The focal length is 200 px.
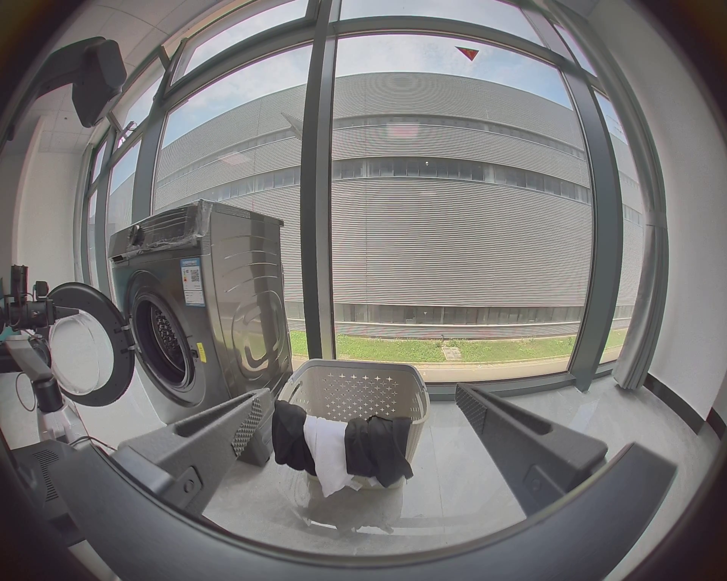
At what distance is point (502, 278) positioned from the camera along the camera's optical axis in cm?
75.7

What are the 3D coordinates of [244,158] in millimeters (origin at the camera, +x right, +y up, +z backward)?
(-628, 702, -823)

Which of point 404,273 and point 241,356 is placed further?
point 404,273

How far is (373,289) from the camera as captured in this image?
2.739 ft

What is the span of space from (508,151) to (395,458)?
1187 mm

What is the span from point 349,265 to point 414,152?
563mm

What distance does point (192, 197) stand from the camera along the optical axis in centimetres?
90.9

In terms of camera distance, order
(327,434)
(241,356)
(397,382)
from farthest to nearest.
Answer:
1. (397,382)
2. (241,356)
3. (327,434)

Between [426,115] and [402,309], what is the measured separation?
87.7 centimetres

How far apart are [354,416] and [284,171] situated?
1.104m

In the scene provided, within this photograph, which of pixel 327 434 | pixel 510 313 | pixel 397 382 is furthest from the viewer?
pixel 510 313

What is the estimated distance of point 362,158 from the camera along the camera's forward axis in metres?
0.763

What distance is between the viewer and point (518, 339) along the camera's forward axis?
810 mm

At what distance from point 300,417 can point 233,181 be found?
1.136 m

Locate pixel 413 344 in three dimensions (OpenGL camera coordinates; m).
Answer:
(0.237, -0.248, -0.888)

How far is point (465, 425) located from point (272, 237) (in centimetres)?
107.9

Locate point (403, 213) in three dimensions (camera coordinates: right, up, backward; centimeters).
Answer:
(16.6, 32.0, -77.5)

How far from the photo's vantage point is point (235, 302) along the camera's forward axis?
0.464 m

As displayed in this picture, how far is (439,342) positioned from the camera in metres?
0.869

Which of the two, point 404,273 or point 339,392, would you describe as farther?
point 404,273

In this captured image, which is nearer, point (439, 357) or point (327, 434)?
point (327, 434)

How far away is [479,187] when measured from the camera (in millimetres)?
703

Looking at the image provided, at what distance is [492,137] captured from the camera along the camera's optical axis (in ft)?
2.078
